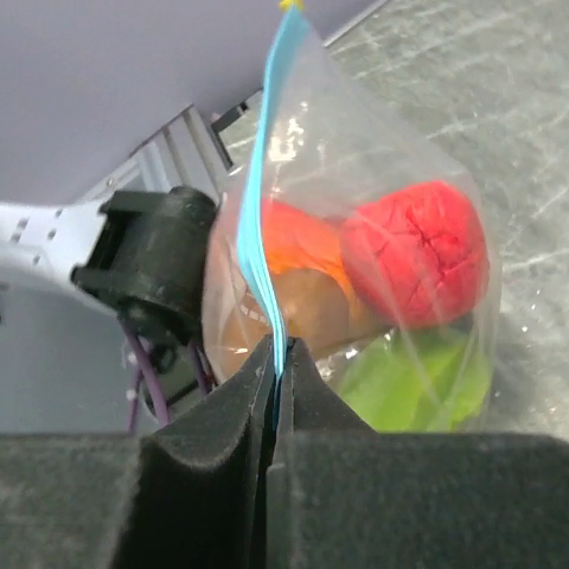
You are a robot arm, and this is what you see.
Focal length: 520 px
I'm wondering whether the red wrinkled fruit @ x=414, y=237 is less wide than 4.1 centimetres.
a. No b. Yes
a
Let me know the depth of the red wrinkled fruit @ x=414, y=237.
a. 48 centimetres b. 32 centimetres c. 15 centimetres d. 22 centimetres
d
